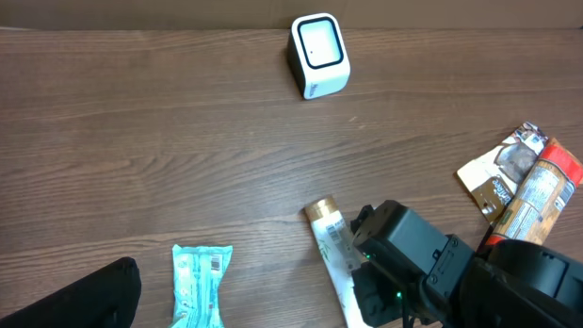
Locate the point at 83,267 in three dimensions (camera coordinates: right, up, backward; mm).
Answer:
(-298, -148, -437)

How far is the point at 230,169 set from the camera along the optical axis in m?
0.516

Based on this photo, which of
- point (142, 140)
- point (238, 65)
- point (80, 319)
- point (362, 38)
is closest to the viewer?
point (80, 319)

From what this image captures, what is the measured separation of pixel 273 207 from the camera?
50.7 cm

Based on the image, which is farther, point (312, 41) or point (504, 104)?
point (504, 104)

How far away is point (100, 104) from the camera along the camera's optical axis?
51.5cm

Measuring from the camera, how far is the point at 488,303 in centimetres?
7.3

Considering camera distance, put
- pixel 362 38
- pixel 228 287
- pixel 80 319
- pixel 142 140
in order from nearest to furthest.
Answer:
pixel 80 319 < pixel 228 287 < pixel 142 140 < pixel 362 38

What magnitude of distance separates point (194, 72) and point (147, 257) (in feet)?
1.077

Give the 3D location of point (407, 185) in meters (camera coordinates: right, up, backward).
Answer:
(0.213, -0.039, -0.560)

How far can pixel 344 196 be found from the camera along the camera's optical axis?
1.747 feet

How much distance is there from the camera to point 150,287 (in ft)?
1.450

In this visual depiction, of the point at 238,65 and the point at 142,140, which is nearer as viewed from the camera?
the point at 142,140

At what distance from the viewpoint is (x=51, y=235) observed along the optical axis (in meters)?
0.443

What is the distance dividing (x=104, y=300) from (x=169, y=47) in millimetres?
580

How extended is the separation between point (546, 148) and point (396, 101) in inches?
12.18

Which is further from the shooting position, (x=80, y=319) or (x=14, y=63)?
(x=14, y=63)

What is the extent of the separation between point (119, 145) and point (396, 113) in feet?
1.655

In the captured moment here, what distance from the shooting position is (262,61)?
0.593m

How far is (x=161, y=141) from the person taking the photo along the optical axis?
51.1 cm

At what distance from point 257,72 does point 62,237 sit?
0.413 m

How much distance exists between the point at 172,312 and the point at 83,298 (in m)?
0.425

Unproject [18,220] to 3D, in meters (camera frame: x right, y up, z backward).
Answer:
(-0.395, -0.081, -0.442)
